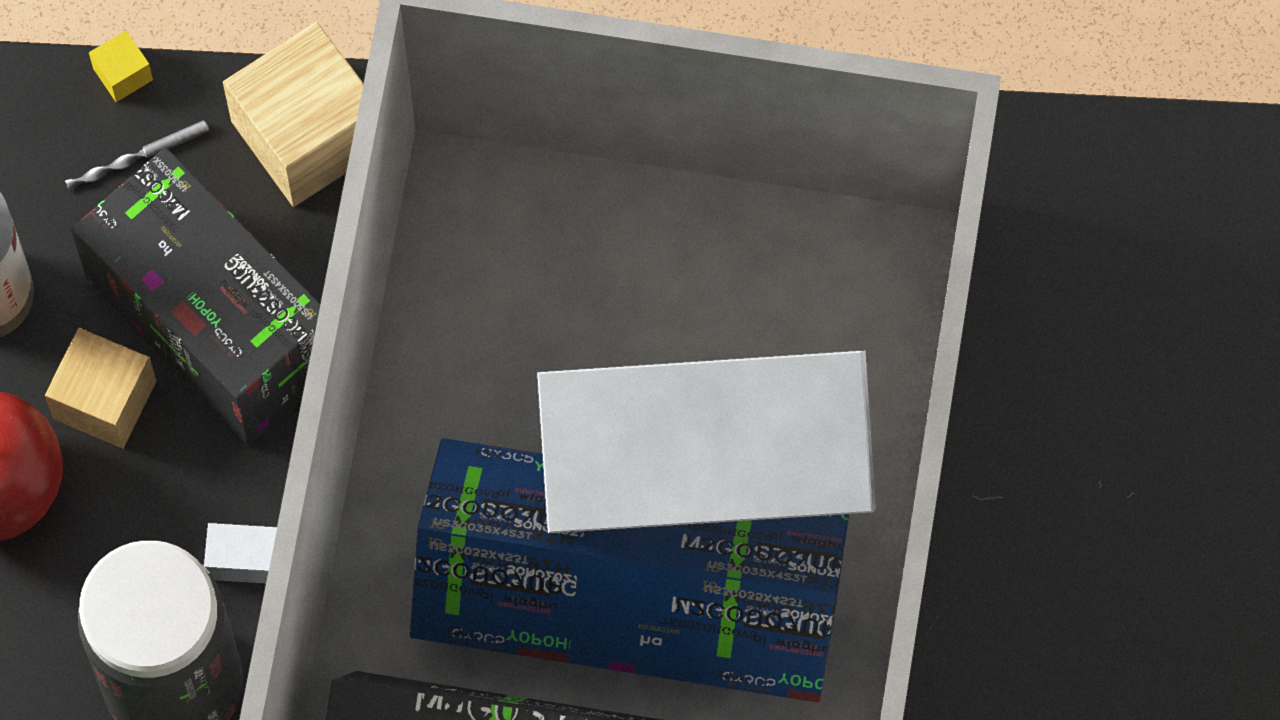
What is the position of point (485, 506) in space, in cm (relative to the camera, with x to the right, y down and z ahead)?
(-7.4, 7.1, 251.0)

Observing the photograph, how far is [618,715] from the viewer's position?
8.293ft

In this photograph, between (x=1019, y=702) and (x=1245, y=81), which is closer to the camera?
(x=1019, y=702)

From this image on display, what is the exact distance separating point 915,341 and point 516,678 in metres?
0.266

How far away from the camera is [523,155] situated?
2.659 meters

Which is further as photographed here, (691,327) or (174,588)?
(691,327)

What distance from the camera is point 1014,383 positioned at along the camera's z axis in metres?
2.622

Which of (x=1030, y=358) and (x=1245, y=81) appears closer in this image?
(x=1030, y=358)

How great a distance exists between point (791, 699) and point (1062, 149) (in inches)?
12.71

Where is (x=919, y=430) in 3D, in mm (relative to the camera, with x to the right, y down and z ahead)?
(140, 35, 2611)

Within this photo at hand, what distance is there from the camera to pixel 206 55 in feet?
8.793

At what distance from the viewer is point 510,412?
261.5cm

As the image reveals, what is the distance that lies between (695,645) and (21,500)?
0.337 metres

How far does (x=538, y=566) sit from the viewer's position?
2.499m

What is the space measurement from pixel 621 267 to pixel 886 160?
0.488 feet

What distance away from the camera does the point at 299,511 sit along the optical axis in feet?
7.953

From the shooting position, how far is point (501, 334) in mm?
2628
